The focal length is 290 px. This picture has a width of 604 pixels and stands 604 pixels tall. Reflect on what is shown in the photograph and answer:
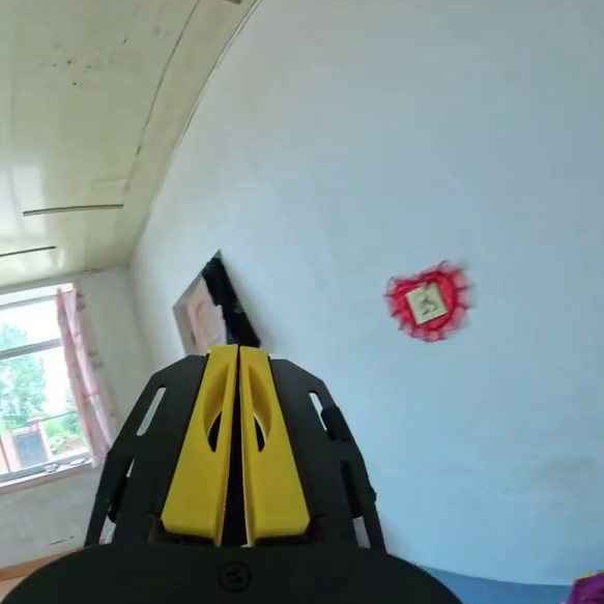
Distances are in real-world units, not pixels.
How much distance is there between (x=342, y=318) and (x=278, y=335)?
439 mm

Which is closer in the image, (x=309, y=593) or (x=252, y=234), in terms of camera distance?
(x=309, y=593)

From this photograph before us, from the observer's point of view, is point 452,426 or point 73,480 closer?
point 452,426

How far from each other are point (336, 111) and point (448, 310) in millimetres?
897

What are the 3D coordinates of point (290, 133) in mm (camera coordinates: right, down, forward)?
(-22, -811, 1306)

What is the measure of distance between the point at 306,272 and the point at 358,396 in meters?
0.597

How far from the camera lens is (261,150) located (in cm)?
146.0

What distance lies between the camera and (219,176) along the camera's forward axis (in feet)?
5.764

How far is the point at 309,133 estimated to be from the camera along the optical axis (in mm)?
1234

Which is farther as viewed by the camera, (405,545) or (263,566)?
(405,545)

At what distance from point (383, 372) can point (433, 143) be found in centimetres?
85.0

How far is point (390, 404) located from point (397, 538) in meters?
0.684

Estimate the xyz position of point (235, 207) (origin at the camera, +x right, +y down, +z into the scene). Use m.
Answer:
(-0.374, -0.568, 1.676)

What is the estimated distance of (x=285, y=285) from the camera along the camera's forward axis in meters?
1.468

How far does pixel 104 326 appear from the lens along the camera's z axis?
300.7 centimetres

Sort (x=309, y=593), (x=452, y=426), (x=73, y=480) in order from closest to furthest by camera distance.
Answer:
1. (x=309, y=593)
2. (x=452, y=426)
3. (x=73, y=480)

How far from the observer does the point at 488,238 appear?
82.7 centimetres

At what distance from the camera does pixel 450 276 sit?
36.46 inches

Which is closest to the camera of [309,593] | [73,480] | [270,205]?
[309,593]

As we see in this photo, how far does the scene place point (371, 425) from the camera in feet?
3.855

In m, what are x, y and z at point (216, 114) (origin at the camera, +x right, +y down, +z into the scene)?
(-0.498, -1.270, 1.702)

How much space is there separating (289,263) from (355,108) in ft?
2.491

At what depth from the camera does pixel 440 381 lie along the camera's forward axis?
3.164 feet
